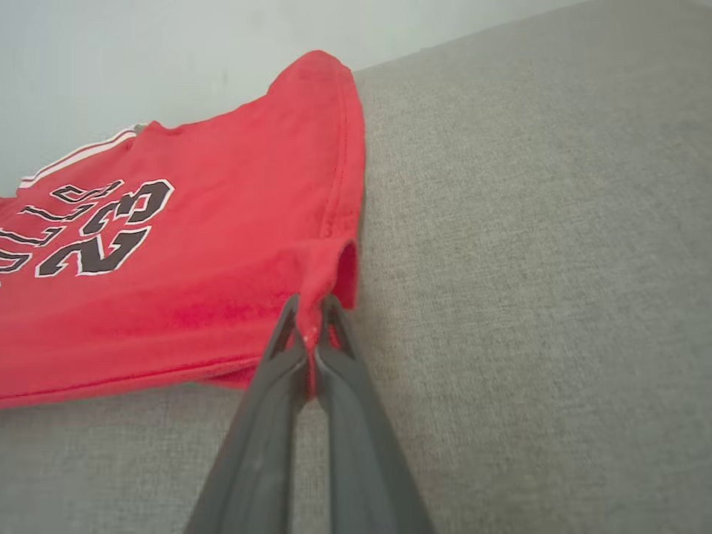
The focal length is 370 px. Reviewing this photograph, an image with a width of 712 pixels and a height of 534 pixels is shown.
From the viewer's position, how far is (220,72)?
51.2 cm

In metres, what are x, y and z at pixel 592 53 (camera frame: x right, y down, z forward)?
(0.164, -0.147, 0.269)

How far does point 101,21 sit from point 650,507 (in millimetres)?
674

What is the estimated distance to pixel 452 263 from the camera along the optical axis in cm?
16.1

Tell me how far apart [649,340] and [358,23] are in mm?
499

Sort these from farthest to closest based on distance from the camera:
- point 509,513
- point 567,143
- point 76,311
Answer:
1. point 567,143
2. point 76,311
3. point 509,513

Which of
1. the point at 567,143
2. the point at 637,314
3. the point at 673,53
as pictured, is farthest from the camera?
the point at 673,53

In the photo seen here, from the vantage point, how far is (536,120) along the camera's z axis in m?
0.220

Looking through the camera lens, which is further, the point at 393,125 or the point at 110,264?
the point at 393,125

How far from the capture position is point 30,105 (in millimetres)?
522

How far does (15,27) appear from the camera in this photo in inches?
17.95

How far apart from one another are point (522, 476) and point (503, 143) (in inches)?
6.68

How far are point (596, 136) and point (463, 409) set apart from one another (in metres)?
0.162

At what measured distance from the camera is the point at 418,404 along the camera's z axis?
126mm

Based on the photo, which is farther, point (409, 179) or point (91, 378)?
point (409, 179)

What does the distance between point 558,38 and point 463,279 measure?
0.263 metres

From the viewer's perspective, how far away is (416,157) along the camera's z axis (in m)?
0.220

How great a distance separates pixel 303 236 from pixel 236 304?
0.157ft

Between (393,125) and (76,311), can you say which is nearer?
(76,311)

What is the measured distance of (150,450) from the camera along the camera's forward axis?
140 millimetres

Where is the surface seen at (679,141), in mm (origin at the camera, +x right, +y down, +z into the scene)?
(152, -59, 182)

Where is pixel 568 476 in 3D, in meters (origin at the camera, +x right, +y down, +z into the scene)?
(0.061, 0.060, 0.103)

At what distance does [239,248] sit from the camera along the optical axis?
0.187m
